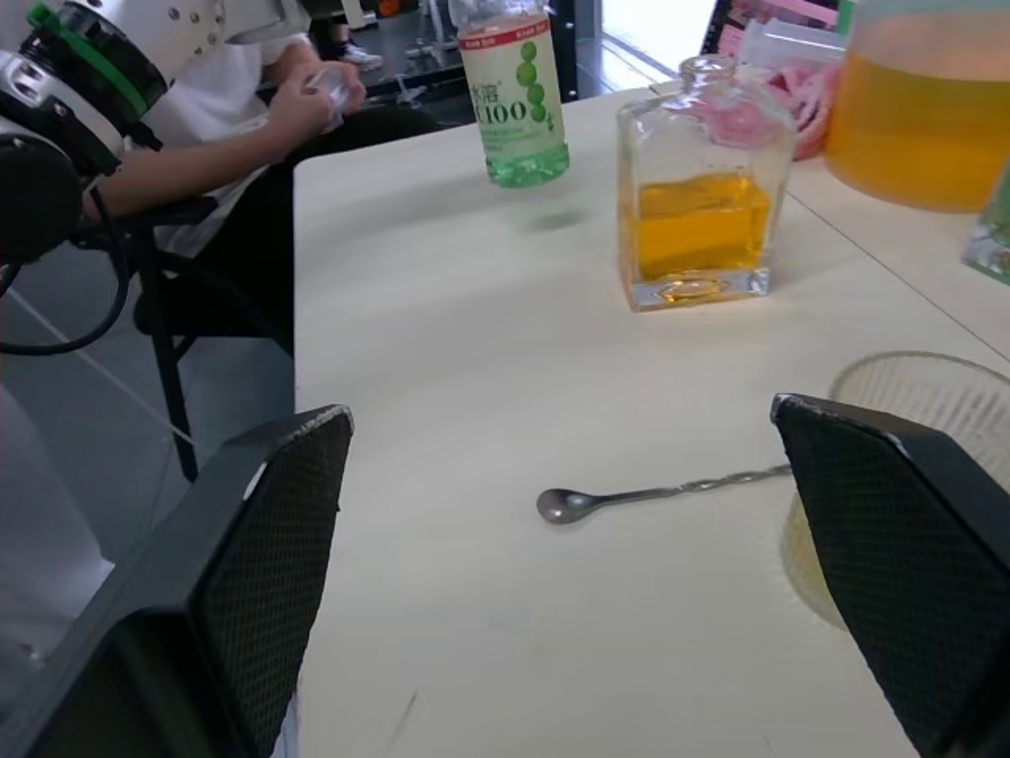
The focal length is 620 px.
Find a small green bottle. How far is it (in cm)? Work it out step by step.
Position in the image: (507, 46)
Edge pixels: (472, 97), (558, 77)
Apparent size = √((558 − 472)² + (97 − 77)²) = 88 px
True size ≈ 6.2 cm
Depth = focal length × true size / apparent size = 620 × 6.2 / 88 = 43.7 cm
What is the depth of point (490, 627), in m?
0.258
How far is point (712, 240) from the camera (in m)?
0.372
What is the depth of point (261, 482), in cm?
7.0
